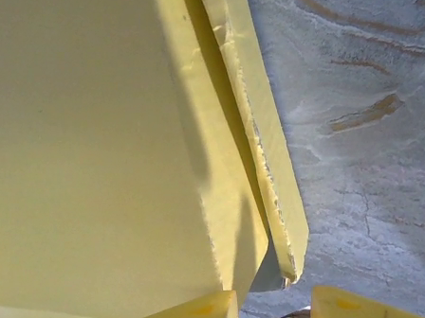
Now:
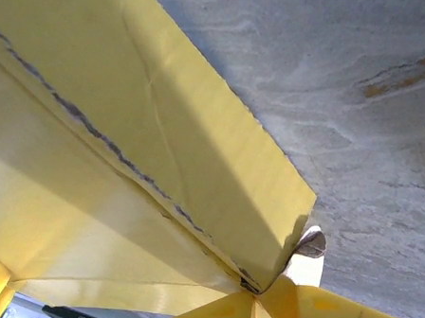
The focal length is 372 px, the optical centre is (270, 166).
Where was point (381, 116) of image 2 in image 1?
[340, 143]
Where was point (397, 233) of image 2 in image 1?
[340, 232]
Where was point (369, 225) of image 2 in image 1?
[323, 226]
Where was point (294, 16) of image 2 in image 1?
[300, 79]
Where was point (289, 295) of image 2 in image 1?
moved
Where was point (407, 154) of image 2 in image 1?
[352, 169]
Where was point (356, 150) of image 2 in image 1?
[322, 165]
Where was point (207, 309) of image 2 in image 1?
on the gripper
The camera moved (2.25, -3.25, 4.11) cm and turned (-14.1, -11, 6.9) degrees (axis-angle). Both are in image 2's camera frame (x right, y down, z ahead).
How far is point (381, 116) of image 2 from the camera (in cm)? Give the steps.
Match in image 1: (340, 143)
Lens distortion: small
Without the rotation = (340, 143) rotated by (14.1, 11, -6.9) degrees = (414, 29)
Shift in y = 29 − 116 = -87 px
Pixels from centre = 29 − 166 = -137 px
Depth = (focal length × move down − pixels from centre × move ahead) / shift = (372 × (-3.25) − (-137) × 4.11) / (-87) = (-1209 − (-563.07)) / (-87) = -645.93 / (-87) = 7.4 cm
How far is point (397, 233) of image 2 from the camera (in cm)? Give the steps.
Match in image 1: (340, 232)
Lens distortion: small
Without the rotation = (340, 232) rotated by (14.1, 11, -6.9) degrees = (419, 127)
Shift in y = 127 − 233 = -106 px
Pixels from centre = 127 − 166 = -39 px
Depth = (focal length × move down − pixels from centre × move ahead) / shift = (372 × (-3.25) − (-39) × 4.11) / (-106) = (-1209 − (-160.29)) / (-106) = -1048.71 / (-106) = 9.9 cm
